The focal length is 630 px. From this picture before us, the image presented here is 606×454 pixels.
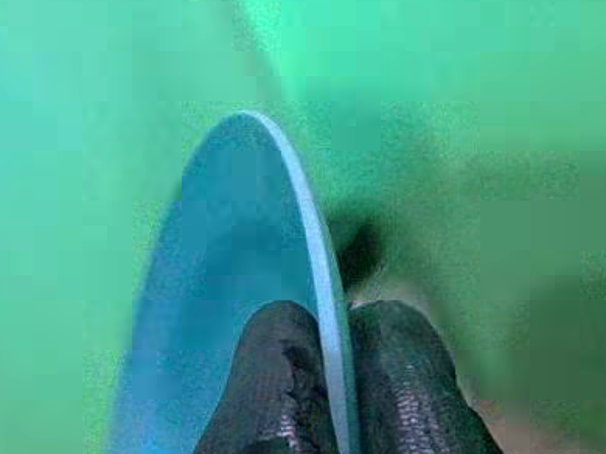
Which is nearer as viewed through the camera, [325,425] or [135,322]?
[325,425]

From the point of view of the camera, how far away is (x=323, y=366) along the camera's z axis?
7.7 centimetres

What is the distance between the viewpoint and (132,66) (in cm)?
42.5

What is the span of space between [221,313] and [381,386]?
13.9cm

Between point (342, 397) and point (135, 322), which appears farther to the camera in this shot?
point (135, 322)

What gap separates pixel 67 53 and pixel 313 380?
0.395 metres

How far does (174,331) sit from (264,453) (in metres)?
0.170

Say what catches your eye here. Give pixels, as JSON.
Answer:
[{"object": "plate", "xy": [219, 369]}]

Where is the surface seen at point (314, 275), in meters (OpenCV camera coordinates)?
(0.002, 0.007, 0.085)

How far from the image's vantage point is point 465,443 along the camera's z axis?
2.46 inches

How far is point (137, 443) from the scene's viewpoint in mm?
238

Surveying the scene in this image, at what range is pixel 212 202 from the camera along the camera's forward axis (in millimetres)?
186

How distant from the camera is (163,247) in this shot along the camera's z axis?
0.720 feet

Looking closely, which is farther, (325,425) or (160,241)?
(160,241)

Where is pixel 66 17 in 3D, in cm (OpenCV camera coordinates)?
(-15.4, -13.5, 41.1)

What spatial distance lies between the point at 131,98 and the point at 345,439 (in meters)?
0.393

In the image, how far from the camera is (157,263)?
0.226 m

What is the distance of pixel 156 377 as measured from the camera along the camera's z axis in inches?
9.32
